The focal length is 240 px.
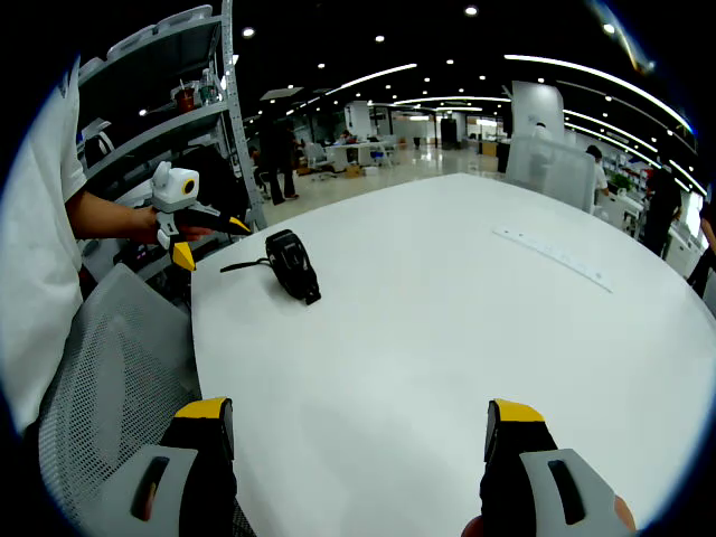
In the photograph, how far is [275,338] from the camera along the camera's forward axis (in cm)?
26.4

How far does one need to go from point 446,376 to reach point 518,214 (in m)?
0.493

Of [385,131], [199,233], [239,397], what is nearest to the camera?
[239,397]

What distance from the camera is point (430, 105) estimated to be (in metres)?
4.719

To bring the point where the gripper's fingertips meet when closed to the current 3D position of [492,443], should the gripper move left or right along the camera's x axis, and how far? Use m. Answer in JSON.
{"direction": "right", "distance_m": 0.050}

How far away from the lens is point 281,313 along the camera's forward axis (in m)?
0.299

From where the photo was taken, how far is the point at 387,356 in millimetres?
231

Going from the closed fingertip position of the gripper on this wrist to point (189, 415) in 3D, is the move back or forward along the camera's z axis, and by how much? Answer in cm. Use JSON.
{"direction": "back", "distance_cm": 5.2}

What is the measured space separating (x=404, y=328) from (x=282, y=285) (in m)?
0.204

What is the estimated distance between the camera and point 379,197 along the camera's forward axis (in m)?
0.661

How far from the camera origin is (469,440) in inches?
5.86

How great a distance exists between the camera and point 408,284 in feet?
1.039

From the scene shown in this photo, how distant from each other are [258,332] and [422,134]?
253.67 inches

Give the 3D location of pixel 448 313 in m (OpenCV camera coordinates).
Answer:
(0.103, 0.036, 0.266)

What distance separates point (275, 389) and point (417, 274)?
9.38 inches

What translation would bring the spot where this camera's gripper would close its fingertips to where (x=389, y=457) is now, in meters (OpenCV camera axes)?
(0.018, 0.075, 0.024)

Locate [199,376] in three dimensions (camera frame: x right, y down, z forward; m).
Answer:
(-0.200, 0.115, 0.227)

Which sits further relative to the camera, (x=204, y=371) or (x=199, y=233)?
(x=199, y=233)

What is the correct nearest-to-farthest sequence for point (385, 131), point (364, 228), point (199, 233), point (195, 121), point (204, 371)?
point (204, 371) < point (199, 233) < point (364, 228) < point (195, 121) < point (385, 131)

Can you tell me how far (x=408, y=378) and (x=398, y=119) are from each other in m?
6.484

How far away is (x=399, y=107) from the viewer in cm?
485.0

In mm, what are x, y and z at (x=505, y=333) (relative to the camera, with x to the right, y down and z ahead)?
(162, 57, 229)

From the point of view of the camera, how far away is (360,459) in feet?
0.494

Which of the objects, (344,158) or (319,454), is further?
(344,158)

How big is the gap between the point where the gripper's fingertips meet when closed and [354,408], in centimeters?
8.1

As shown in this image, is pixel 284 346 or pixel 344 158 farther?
pixel 344 158

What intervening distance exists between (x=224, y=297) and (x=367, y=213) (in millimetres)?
376
